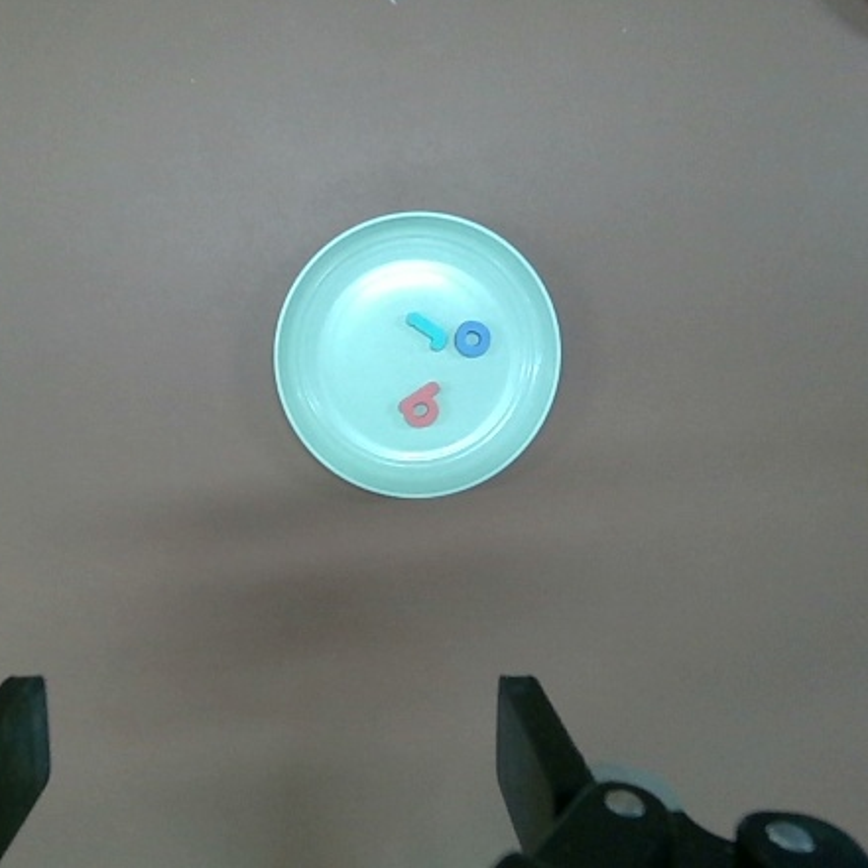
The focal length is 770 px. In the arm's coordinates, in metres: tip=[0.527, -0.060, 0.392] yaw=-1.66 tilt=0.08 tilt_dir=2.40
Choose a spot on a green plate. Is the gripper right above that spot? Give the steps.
Green plate: pixel (349, 416)
Where the gripper would land: (333, 411)
Error right in the picture ≈ 0.010 m
Error up in the picture ≈ -0.004 m
Picture right, in the arm's axes = (cos(yaw), sin(yaw)) = (cos(-1.66), sin(-1.66)) = (-0.089, -0.996)
Picture up, in the arm's axes = (-sin(yaw), cos(yaw)) = (0.996, -0.089)
Move = error right × picture right + error up × picture up = 0.010 × (-0.089, -0.996) + (-0.004) × (0.996, -0.089) = (-0.005, -0.010) m
Goal = tip + move = (0.527, -0.060) + (-0.005, -0.010) = (0.522, -0.070) m
Length of the move = √((-0.005)² + (-0.010)²) = 0.011 m
Lined up (within 0.02 m)? 0.011 < 0.02, so yes
